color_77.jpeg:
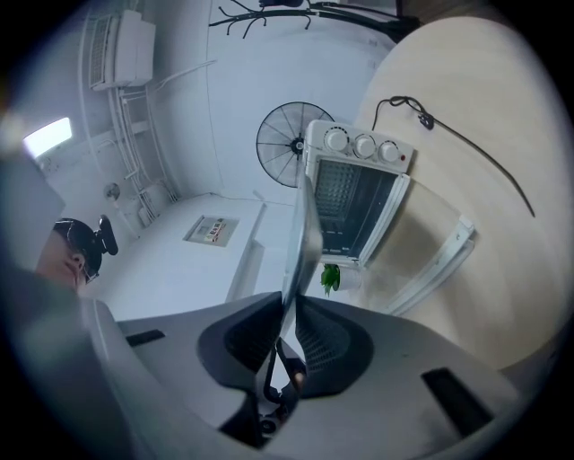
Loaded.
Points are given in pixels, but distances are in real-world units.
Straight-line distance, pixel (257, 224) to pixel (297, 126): 45.2 in.
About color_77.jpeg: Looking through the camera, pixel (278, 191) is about 72.9 in away.
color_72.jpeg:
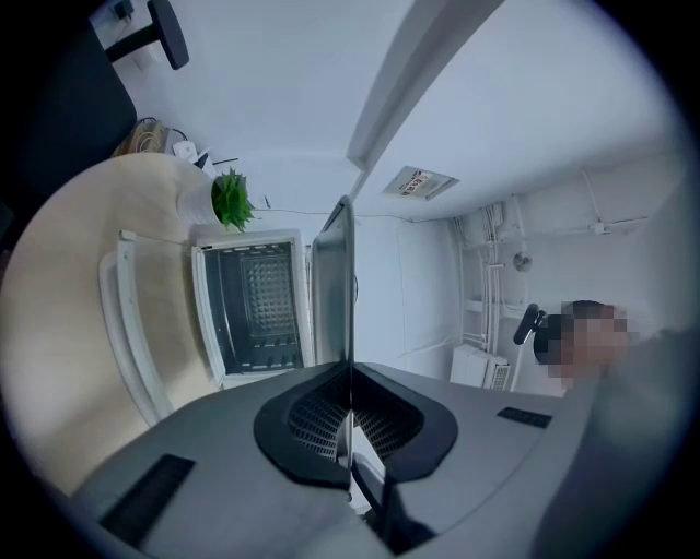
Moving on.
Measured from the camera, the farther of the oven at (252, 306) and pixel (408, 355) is pixel (408, 355).
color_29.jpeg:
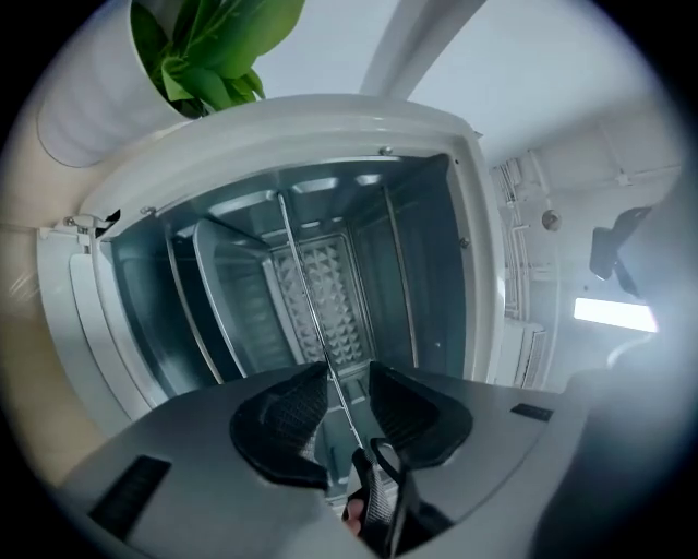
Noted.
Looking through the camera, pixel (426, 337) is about 6.0 in away.
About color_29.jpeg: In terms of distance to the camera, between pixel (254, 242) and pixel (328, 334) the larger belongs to pixel (328, 334).
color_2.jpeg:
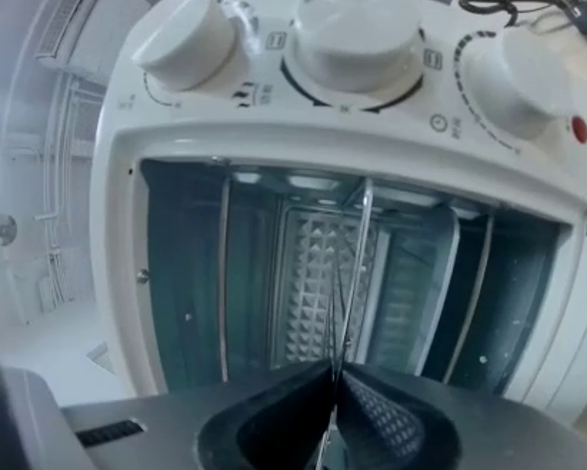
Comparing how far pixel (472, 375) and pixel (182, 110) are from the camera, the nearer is pixel (182, 110).
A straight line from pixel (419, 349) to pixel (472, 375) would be 2.9 in long.
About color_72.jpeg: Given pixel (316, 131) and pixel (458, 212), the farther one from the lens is pixel (458, 212).
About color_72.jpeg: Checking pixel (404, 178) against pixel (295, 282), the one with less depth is pixel (295, 282).
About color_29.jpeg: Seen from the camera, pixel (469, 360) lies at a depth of 4.2 in.
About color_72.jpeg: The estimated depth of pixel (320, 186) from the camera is 50.9 in.
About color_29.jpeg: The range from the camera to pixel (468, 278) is 3.8 in.
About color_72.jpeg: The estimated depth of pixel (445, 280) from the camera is 86.2 in.
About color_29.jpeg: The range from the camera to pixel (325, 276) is 12.5 in.
